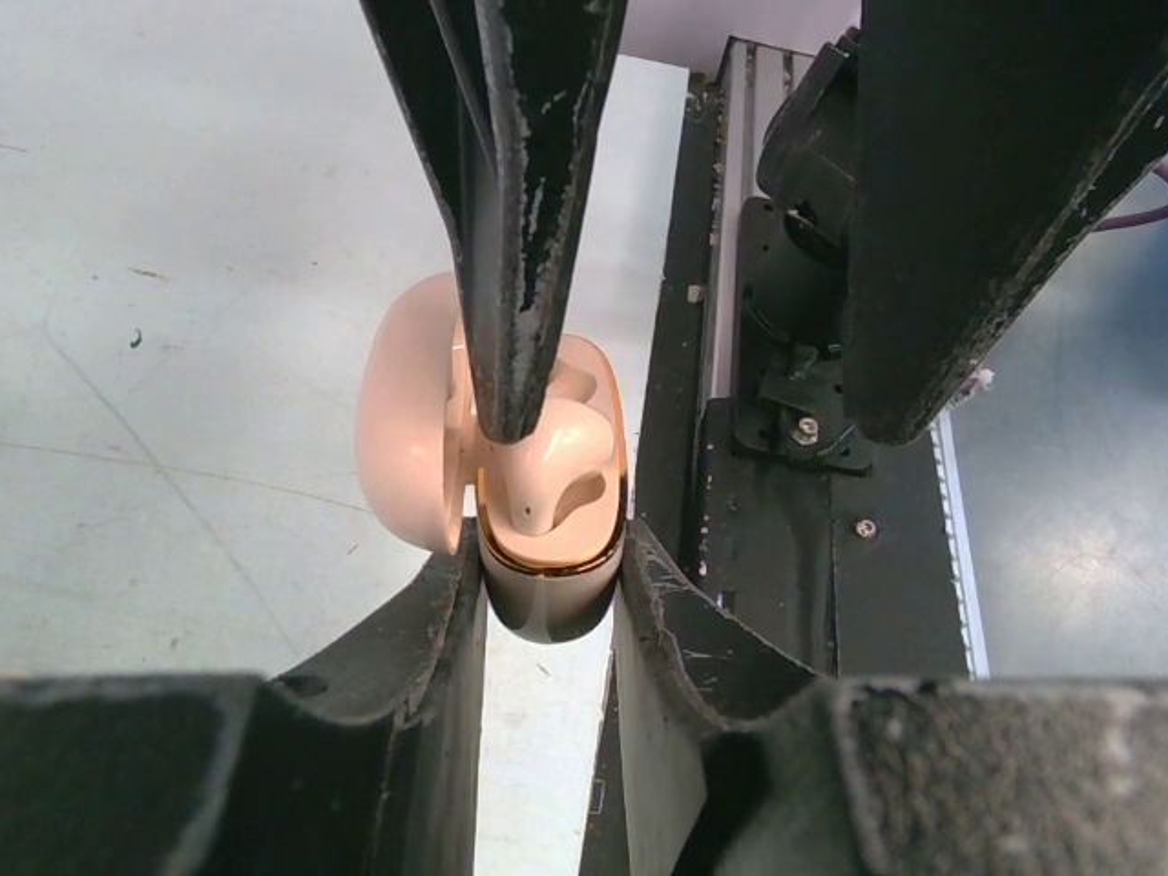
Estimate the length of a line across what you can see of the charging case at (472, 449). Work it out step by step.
True size ≈ 4.2 cm
Opposite edges: (360, 395), (623, 521)
Size in the image = √((623 − 360)² + (521 − 395)²) = 292 px
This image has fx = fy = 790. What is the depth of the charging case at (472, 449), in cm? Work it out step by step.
Depth = focal length × true size / size in the image = 790 × 4.2 / 292 = 11.4 cm
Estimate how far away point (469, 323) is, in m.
0.100
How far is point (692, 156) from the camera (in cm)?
54.6
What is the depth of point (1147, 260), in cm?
52.7
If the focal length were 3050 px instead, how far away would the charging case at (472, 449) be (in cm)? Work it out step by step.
Depth = focal length × true size / size in the image = 3050 × 4.2 / 292 = 43.9 cm
